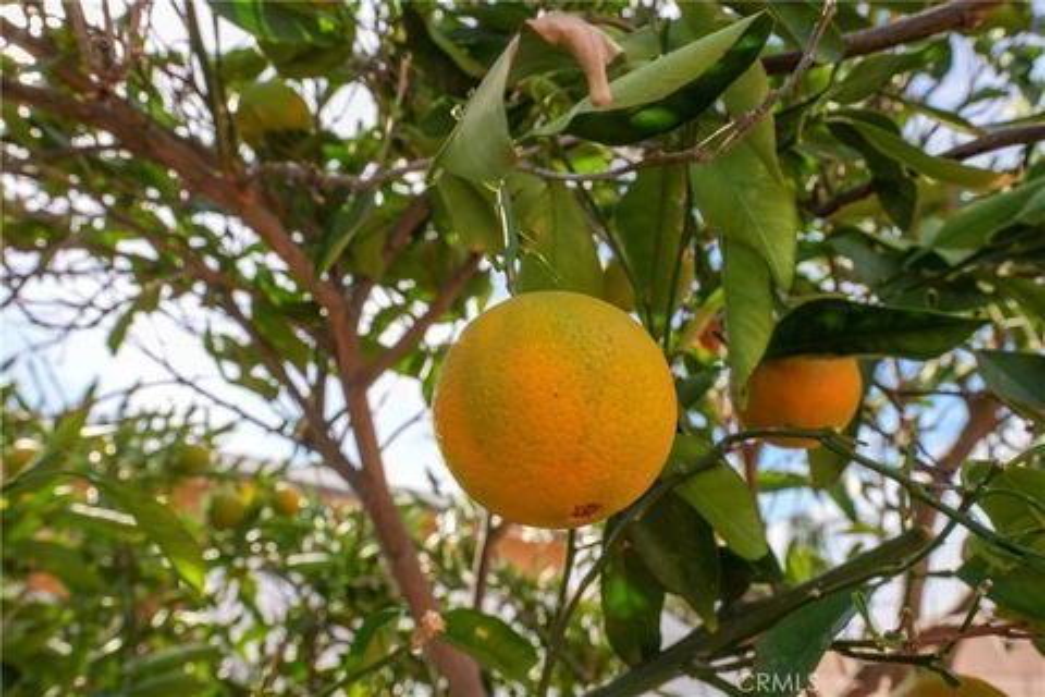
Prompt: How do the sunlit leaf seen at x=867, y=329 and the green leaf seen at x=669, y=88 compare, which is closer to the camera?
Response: The green leaf is nearer the lens.

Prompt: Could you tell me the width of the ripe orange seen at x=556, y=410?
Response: It's about 7.6 centimetres across.

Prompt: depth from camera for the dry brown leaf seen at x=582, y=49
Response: Close to 49.5 centimetres.

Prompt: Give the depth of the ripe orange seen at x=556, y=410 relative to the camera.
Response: Roughly 53.8 centimetres.

